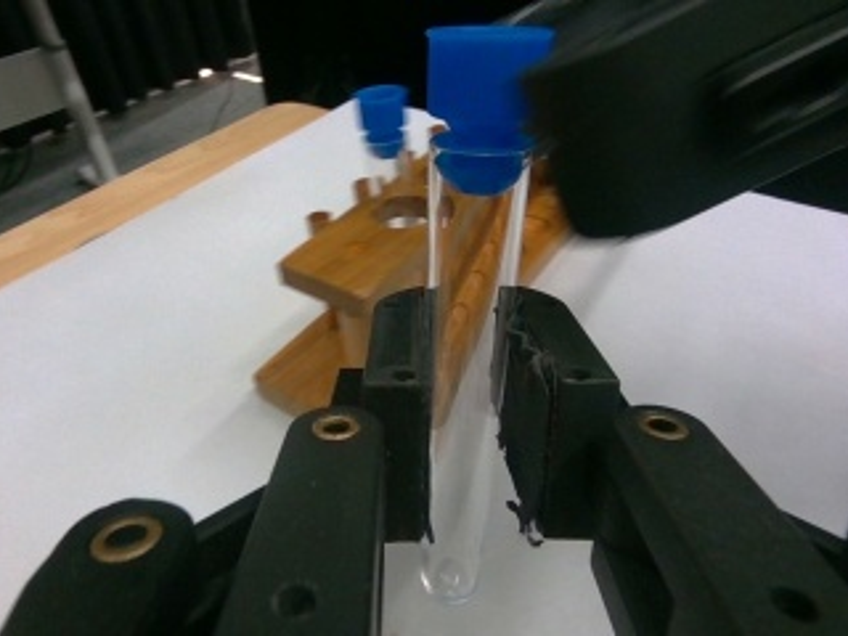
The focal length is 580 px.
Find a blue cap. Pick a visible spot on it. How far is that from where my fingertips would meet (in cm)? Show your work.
Where the fingertips would meet: pixel (459, 357), depth ≈ 11.4 cm
Blue cap: pixel (380, 99), depth ≈ 18.0 cm
Ahead = object depth - fingertip depth = 18.0 - 11.4 = 6.6 cm
Right of the fingertips ≈ -1.9 cm
Down from the fingertips ≈ -7.7 cm
Straight-line distance = sqrt(ahead^2 + right^2 + down^2) = sqrt(6.6^2 + (-1.9)^2 + (-7.7)^2) = 10.3 cm
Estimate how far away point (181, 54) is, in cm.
214.3
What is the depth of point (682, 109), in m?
0.062
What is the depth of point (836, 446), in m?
0.223
